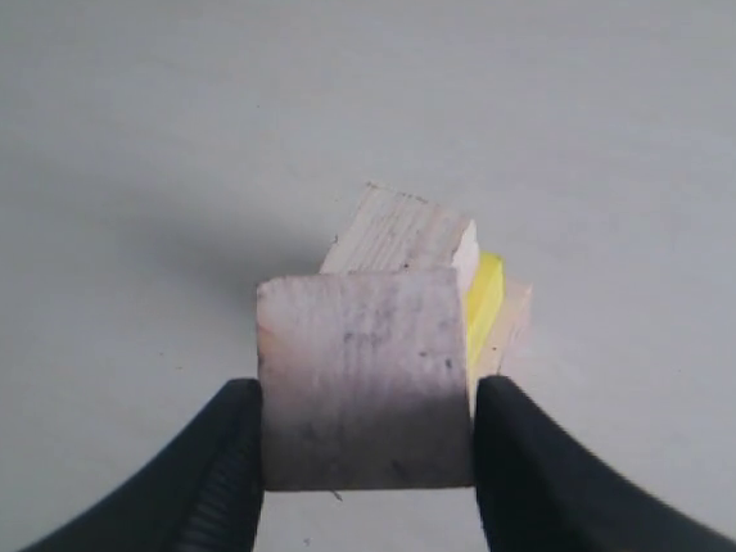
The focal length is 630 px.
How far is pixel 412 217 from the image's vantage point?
258mm

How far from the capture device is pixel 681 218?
42.4 cm

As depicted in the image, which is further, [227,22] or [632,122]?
[227,22]

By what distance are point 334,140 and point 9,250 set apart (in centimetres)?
29.0

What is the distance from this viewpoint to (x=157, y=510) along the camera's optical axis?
0.07m

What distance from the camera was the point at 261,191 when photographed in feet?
1.64

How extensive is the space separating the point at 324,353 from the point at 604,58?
1.470 feet

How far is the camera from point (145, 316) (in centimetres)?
48.4

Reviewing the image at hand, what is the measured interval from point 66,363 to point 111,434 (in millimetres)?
71

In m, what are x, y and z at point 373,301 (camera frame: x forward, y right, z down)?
(0.116, 0.001, 0.005)

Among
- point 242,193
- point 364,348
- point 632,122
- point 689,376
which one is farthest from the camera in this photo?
point 242,193

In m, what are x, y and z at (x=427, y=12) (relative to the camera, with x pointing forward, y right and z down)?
(0.534, 0.050, -0.225)

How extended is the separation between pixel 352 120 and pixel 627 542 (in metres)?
0.47

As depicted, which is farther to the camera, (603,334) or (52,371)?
(52,371)

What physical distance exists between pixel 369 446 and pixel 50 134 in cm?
56.3

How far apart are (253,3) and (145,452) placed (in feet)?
1.32

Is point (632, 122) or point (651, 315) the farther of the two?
point (632, 122)

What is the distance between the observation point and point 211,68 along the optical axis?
0.56 m

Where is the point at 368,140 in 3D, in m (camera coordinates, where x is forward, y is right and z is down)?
(0.497, 0.000, -0.108)

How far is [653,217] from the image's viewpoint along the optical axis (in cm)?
42.8

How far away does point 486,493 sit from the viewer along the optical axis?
109 mm

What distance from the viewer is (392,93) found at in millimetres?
510

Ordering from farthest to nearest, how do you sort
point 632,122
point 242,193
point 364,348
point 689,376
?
point 242,193 > point 632,122 > point 689,376 > point 364,348
